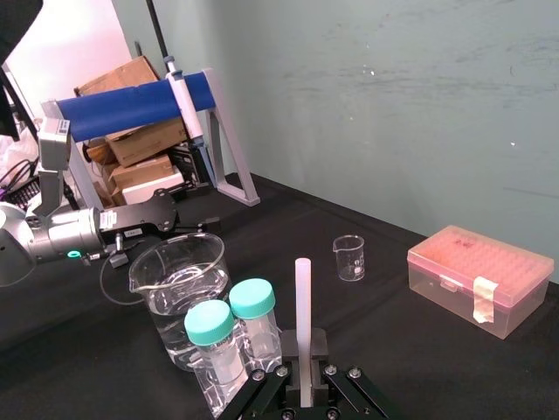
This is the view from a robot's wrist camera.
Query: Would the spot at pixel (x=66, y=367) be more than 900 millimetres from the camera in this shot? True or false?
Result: false
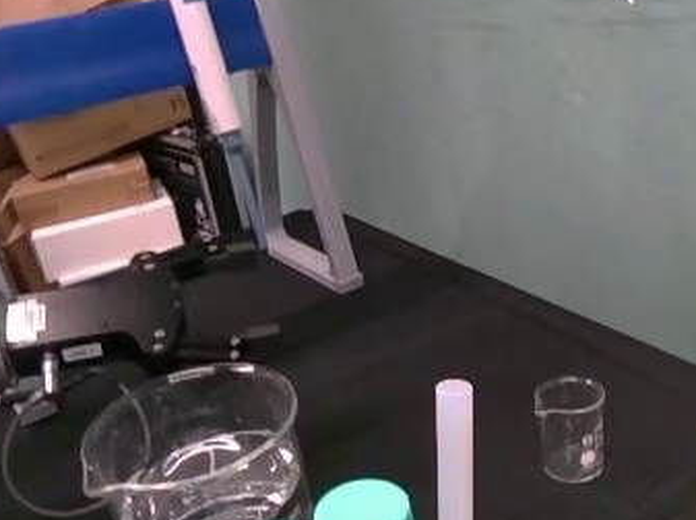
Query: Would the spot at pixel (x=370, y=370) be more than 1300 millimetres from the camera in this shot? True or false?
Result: false
